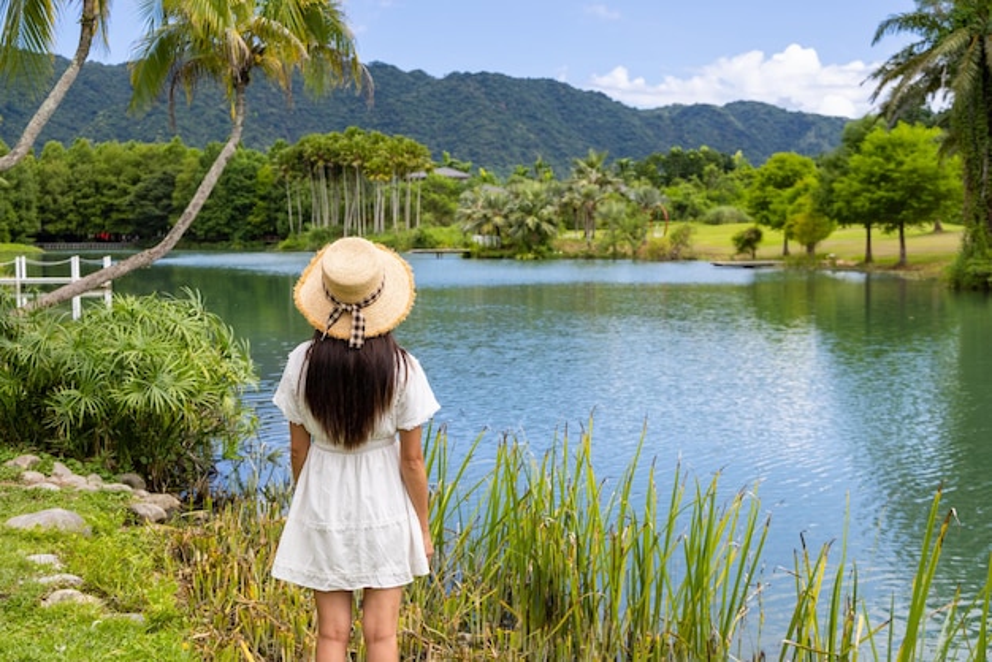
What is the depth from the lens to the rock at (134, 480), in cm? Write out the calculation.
Edges: (120, 475), (146, 487)
Physical size across the line of sight ≈ 20.9 cm
Apparent size = √((146 - 120)² + (487 - 475)²) = 29 px
Focal length ≈ 1000 px
Distance = focal length · physical size / apparent size = 1000 · 20.9 / 29 = 720.7 cm
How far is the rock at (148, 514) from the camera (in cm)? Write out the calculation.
Edges: (128, 508), (168, 516)
Physical size across the line of sight ≈ 25.3 cm
Apparent size = √((168 - 128)² + (516 - 508)²) = 41 px
Distance = focal length · physical size / apparent size = 1000 · 25.3 / 41 = 617.1 cm
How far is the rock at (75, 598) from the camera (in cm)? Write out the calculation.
Edges: (41, 602), (102, 601)
Physical size across the line of sight ≈ 25.1 cm
Apparent size = √((102 - 41)² + (602 - 601)²) = 61 px
Distance = focal length · physical size / apparent size = 1000 · 25.1 / 61 = 411.5 cm
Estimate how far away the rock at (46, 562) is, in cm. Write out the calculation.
Edges: (26, 557), (62, 565)
Physical size across the line of sight ≈ 17.2 cm
Apparent size = √((62 - 26)² + (565 - 557)²) = 37 px
Distance = focal length · physical size / apparent size = 1000 · 17.2 / 37 = 464.9 cm
